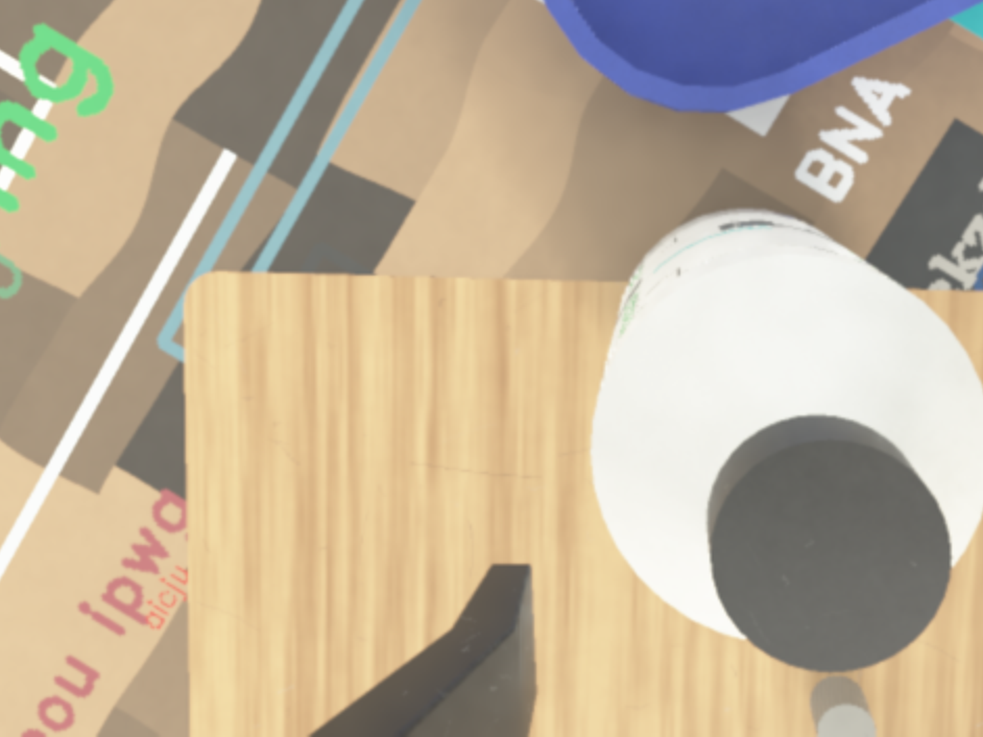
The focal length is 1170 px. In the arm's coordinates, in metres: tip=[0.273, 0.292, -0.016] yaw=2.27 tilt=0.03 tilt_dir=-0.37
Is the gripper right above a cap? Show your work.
Cap: pixel (842, 708)
Spot straight below the gripper: (837, 604)
Error right in the image ≈ 0.021 m
Error up in the image ≈ -0.085 m
Image right, in the arm's axes = (cos(yaw), sin(yaw)) = (cos(2.27), sin(2.27)) = (-0.644, 0.765)
Image up, in the arm's axes = (-sin(yaw), cos(yaw)) = (-0.765, -0.644)
Move = error right * image right + error up * image up = 0.021 * (-0.644, 0.765) + (-0.085) * (-0.765, -0.644) = (0.052, 0.071) m
Target = tip + move = (0.273, 0.292) + (0.052, 0.071) = (0.325, 0.363) m
Length of the move = sqrt(0.052^2 + 0.071^2) = 0.088 m
Lined up (within 0.02 m)? 0.088 >= 0.02, so no
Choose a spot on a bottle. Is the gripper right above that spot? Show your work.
Bottle: pixel (798, 472)
Spot straight below the gripper: (837, 604)
Error right in the image ≈ -0.004 m
Error up in the image ≈ 0.017 m
Image right, in the arm's axes = (cos(yaw), sin(yaw)) = (cos(2.27), sin(2.27)) = (-0.644, 0.765)
Image up, in the arm's axes = (-sin(yaw), cos(yaw)) = (-0.765, -0.644)
Move = error right * image right + error up * image up = -0.004 * (-0.644, 0.765) + 0.017 * (-0.765, -0.644) = (-0.010, -0.014) m
Target = tip + move = (0.273, 0.292) + (-0.010, -0.014) = (0.263, 0.278) m
Length of the move = sqrt((-0.010)^2 + (-0.014)^2) = 0.017 m
Lined up (within 0.02 m)? 0.017 < 0.02, so yes
